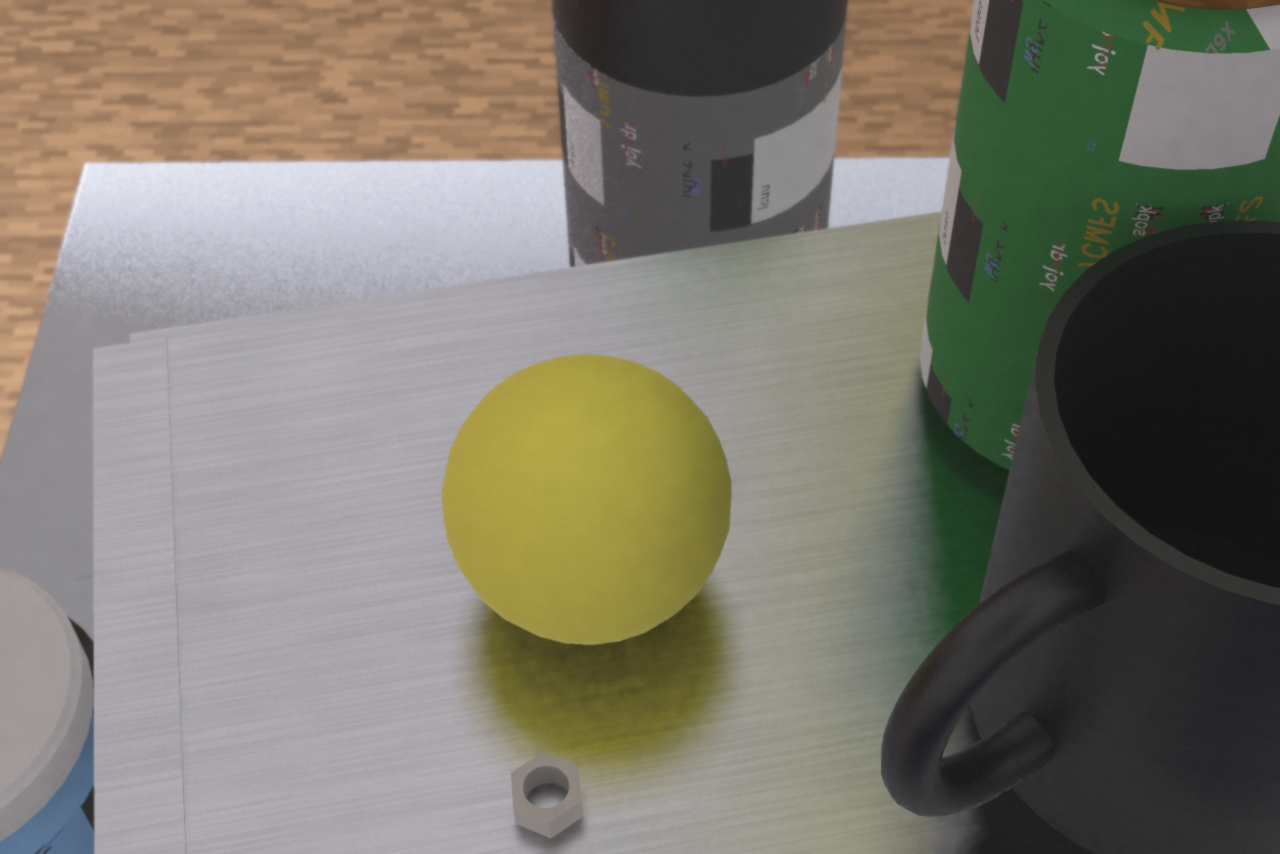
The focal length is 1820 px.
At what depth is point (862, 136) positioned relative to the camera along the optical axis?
1713 millimetres

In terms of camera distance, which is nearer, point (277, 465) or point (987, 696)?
point (987, 696)

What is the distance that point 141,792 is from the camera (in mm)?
351

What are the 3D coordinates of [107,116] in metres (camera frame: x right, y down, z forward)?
(-0.511, -0.298, 1.750)

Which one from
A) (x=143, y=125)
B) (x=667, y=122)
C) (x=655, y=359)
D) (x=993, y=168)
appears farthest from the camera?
(x=143, y=125)

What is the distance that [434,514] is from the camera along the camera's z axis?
39.1 centimetres

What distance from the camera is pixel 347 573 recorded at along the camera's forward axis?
15.04 inches

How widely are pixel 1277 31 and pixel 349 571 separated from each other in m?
0.208

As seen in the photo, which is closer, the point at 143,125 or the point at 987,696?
the point at 987,696

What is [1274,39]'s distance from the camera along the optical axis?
0.964 feet

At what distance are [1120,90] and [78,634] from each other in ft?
0.928

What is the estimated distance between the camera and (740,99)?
51.8 cm

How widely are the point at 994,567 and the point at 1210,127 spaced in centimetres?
8.6

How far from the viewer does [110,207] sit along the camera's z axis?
714 mm

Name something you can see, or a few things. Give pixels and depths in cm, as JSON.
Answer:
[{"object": "ball", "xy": [586, 499], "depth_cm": 32.9}]

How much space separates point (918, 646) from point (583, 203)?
248 mm

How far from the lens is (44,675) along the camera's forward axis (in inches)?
16.55

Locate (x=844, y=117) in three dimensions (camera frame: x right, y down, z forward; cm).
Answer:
(19.4, -29.3, 173.0)
